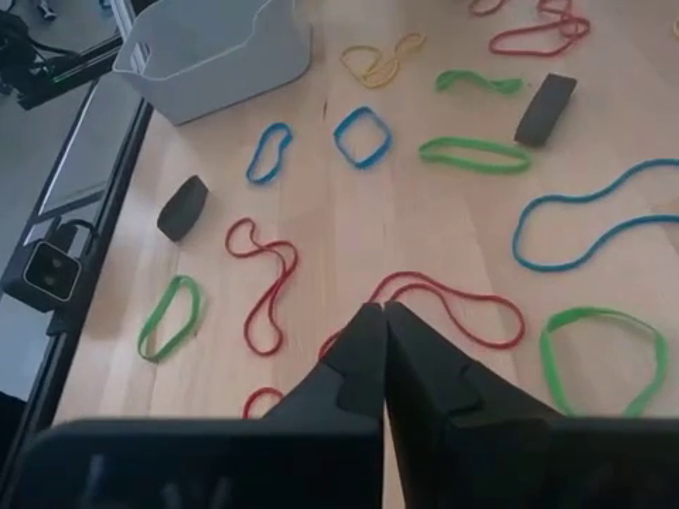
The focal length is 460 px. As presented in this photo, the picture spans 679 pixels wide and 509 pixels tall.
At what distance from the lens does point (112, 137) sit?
255.2 centimetres

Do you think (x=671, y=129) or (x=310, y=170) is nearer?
(x=671, y=129)

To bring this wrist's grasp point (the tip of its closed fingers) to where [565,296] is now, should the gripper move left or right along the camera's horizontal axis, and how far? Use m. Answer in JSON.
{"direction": "right", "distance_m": 0.111}

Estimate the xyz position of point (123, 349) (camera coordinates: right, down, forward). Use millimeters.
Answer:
(-166, 73, 351)

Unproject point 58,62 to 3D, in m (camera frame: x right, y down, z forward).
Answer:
(-0.453, -0.309, 0.732)

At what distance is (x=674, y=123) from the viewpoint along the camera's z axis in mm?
279

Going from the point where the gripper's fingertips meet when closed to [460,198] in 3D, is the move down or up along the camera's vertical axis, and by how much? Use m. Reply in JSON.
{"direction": "up", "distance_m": 0.055}

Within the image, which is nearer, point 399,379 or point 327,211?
point 399,379

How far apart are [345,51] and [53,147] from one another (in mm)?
3005

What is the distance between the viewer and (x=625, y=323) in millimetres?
227

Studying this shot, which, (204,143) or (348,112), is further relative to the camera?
(204,143)

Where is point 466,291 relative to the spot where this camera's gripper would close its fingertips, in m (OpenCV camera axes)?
(0.064, 0.004, 0.160)

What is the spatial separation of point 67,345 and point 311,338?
0.743ft

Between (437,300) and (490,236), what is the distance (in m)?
0.052

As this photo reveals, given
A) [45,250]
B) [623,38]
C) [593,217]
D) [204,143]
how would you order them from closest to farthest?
[593,217] < [623,38] < [45,250] < [204,143]

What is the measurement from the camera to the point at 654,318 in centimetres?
22.3

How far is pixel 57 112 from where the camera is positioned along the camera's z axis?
10.282 ft

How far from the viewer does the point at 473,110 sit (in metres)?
0.350

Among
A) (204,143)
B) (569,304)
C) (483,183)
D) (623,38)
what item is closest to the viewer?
(569,304)

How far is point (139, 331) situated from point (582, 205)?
1.056ft

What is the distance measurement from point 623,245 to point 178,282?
30.8 cm

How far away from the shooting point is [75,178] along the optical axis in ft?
8.042

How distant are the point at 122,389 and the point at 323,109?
288 mm

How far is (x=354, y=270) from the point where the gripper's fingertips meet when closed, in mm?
200

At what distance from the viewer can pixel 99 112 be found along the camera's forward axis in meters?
2.835

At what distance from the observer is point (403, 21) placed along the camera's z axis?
0.457m

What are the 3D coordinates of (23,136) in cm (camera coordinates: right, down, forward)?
(-218.5, -81.6, 313.4)
